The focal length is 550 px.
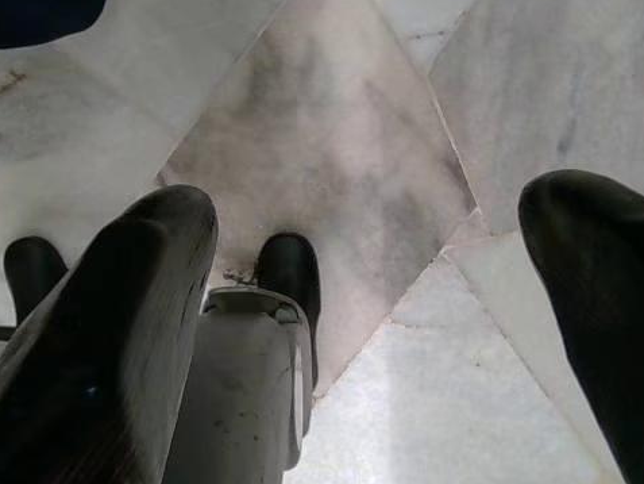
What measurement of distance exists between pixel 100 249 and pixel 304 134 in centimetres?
55.6

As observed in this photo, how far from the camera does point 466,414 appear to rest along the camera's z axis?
0.655 metres

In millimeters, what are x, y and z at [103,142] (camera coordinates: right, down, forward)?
(-251, -114, 610)

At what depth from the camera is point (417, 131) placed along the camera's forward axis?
24.21 inches

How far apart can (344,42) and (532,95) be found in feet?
0.716

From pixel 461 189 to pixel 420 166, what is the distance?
5.3cm

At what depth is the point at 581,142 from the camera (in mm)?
621

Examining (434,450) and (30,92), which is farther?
(434,450)

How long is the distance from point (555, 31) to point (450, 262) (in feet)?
0.925

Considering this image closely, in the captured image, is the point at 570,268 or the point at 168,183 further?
the point at 168,183

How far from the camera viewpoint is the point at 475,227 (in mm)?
628

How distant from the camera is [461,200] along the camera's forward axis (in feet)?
2.049

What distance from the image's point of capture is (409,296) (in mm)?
637

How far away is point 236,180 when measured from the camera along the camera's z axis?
61.8cm

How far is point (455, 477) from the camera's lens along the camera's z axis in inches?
26.23

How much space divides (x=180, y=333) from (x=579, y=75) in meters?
0.648

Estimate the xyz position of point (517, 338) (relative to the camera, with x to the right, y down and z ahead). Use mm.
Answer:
(226, 111, 644)

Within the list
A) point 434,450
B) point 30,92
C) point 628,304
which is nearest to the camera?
point 628,304

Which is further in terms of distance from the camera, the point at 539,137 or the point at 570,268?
the point at 539,137

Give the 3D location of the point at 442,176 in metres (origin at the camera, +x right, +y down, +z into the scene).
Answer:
(0.136, -0.075, 0.621)

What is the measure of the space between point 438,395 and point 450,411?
0.96 inches

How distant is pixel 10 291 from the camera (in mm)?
606

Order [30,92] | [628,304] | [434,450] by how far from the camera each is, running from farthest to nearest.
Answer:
[434,450]
[30,92]
[628,304]
